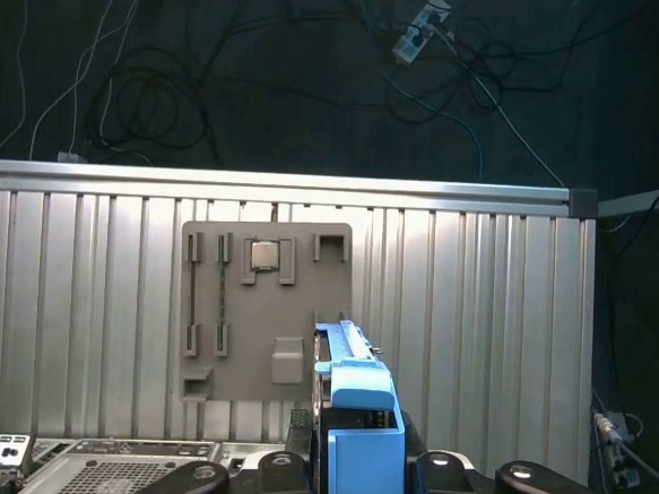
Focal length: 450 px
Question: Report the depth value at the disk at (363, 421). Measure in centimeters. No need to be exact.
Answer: 13 centimeters

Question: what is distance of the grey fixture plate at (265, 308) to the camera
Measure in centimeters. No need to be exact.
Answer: 54 centimeters

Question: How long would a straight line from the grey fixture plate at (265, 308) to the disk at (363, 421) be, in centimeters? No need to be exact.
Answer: 43 centimeters

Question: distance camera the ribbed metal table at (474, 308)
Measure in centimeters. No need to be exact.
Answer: 57 centimeters

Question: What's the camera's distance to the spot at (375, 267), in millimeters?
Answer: 563 millimeters

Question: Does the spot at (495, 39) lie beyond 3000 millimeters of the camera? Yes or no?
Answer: no

